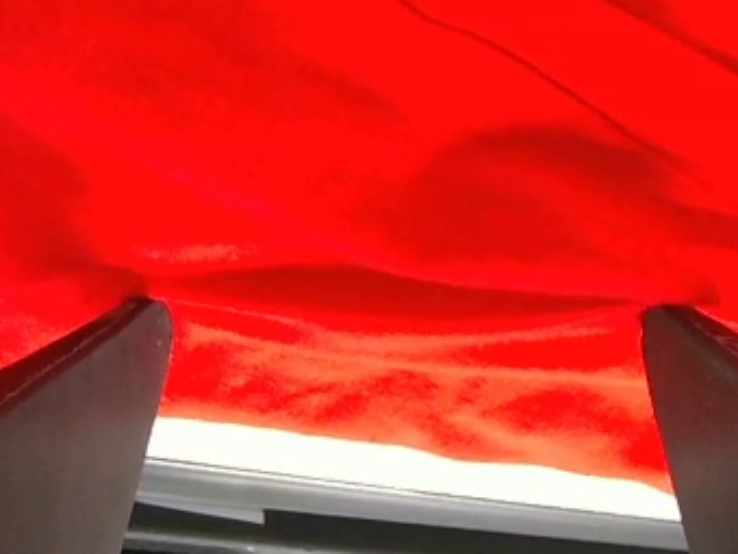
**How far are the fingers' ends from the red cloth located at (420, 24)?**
Roughly 2.4 inches

